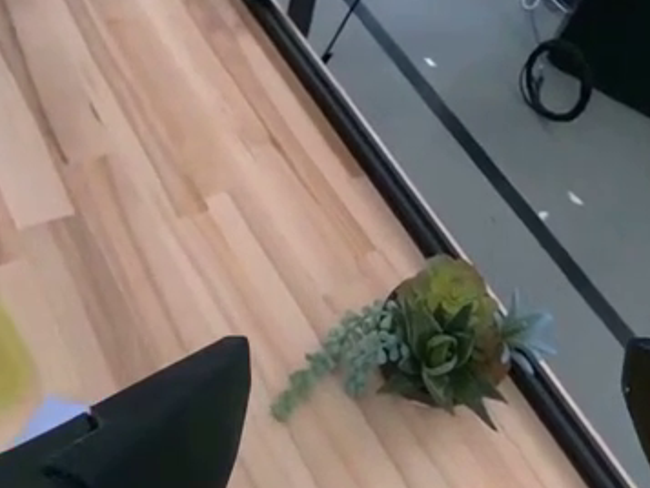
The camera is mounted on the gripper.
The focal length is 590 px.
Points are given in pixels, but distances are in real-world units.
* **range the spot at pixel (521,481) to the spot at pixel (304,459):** 16.8 cm.
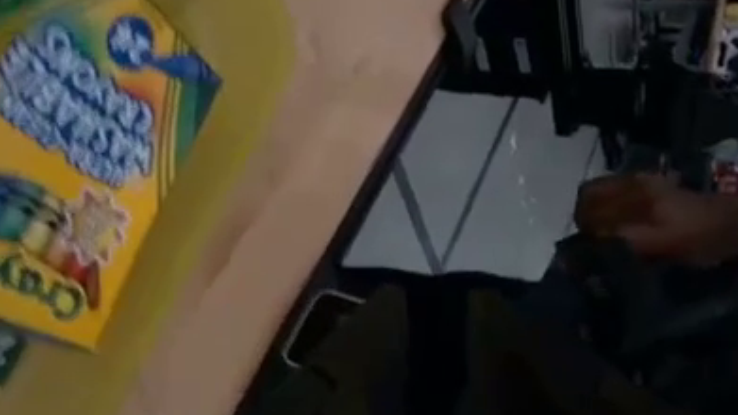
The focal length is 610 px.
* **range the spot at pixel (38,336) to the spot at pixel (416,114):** 27.2 cm.
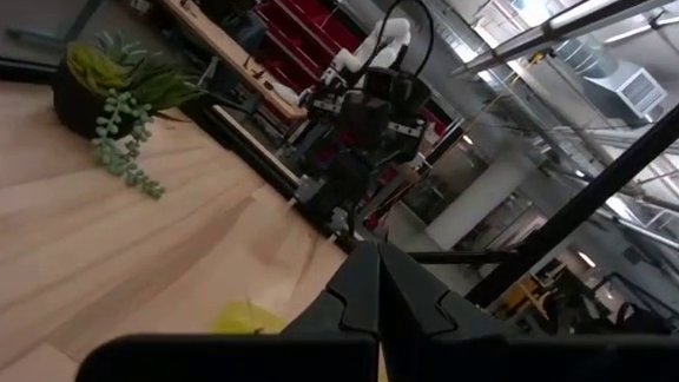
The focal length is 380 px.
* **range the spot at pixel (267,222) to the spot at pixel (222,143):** 21.6 cm.
